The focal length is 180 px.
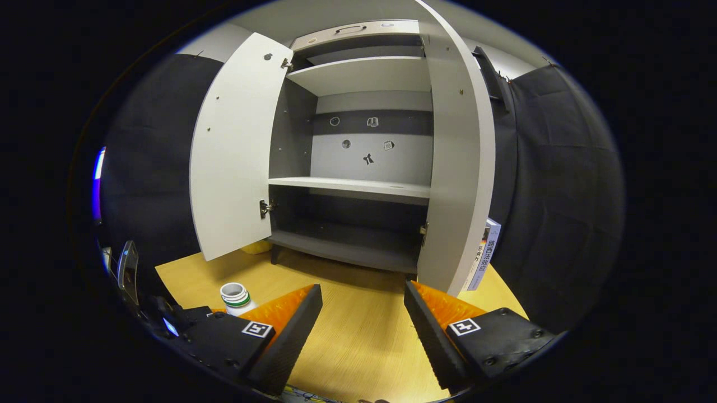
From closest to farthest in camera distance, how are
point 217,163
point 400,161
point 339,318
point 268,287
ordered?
1. point 217,163
2. point 339,318
3. point 268,287
4. point 400,161

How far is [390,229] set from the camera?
0.745m

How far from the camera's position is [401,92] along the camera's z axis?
562 millimetres

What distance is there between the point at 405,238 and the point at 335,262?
299 mm

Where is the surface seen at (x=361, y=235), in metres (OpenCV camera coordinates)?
(0.006, 0.128, 0.680)

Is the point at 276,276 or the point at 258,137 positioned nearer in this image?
the point at 258,137

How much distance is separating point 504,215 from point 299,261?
3.869ft

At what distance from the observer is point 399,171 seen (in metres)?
0.640

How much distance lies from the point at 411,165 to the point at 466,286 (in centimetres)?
51.4

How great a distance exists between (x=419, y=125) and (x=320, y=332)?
0.809 meters

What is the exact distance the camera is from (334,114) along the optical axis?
2.146 feet

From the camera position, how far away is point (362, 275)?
617 mm

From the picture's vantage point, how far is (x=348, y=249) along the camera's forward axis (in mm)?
568

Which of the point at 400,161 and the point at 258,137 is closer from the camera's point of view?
the point at 258,137

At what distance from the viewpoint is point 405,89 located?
551 millimetres

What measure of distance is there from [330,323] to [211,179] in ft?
1.684

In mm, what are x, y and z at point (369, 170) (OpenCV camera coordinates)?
(40, -154, 670)

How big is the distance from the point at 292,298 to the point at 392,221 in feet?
2.144

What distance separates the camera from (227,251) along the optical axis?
39.6 cm

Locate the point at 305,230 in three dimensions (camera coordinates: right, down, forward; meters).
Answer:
(-0.212, 0.111, 0.677)

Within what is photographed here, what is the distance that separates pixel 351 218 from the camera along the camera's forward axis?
31.25 inches

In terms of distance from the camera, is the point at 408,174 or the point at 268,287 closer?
the point at 268,287

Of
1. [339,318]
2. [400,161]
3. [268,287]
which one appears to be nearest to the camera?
[339,318]
